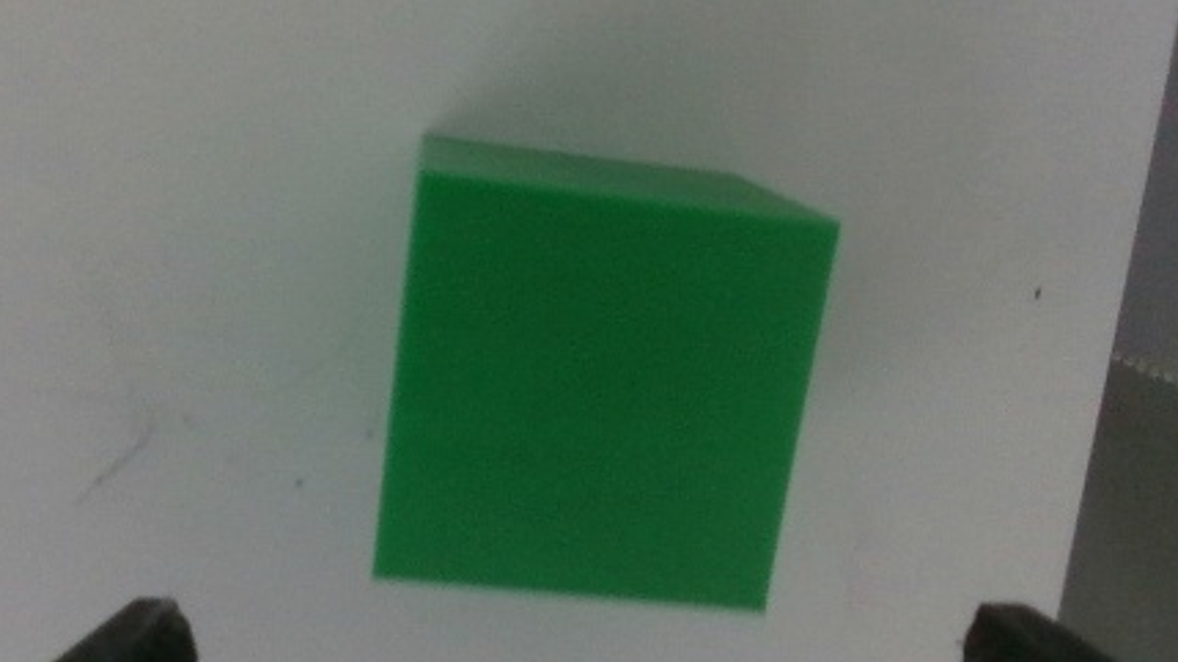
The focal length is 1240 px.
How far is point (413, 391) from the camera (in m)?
0.143
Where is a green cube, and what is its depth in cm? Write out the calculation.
Pixel: (613, 281)
Edges: (400, 355), (804, 401)
Apparent span = sqrt((804 - 400)**2 + (401 - 355)**2) = 407 px
Physical span ~ 4.8 cm
Distance = focal length * physical span / apparent span = 1240 * 4.8 / 407 = 14.6 cm
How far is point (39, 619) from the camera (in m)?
0.196
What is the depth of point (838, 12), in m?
0.185
